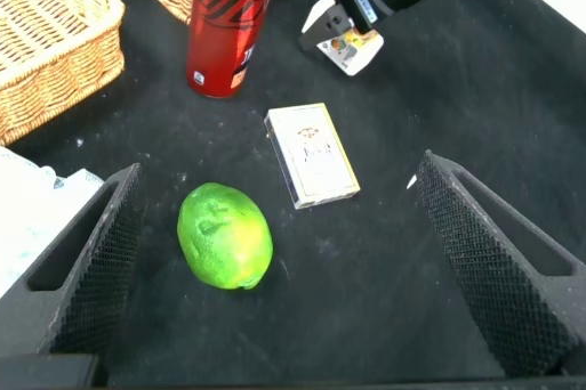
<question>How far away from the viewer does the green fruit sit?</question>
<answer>246 millimetres</answer>
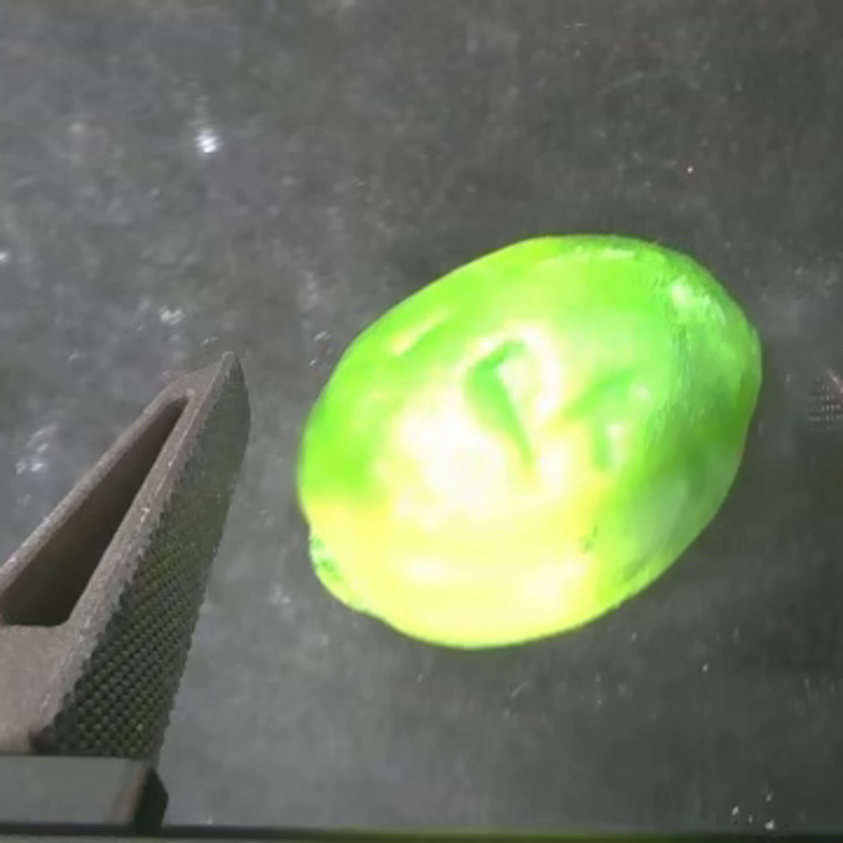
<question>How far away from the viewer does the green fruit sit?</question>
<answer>108 millimetres</answer>
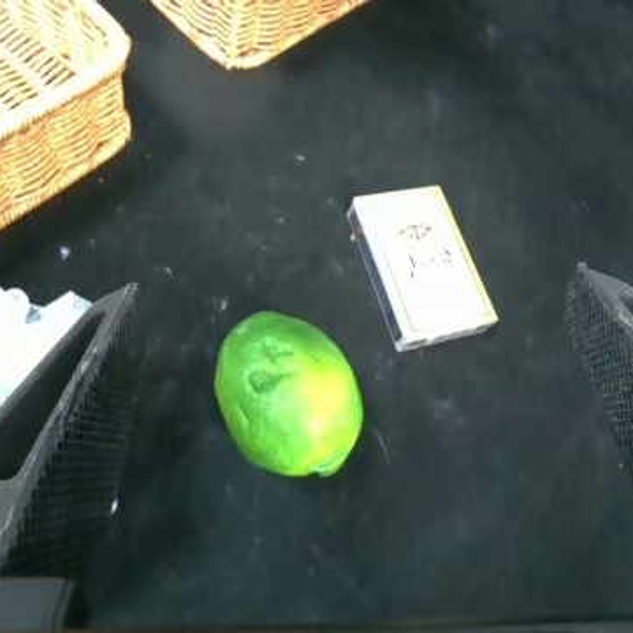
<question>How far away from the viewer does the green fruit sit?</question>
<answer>245 millimetres</answer>
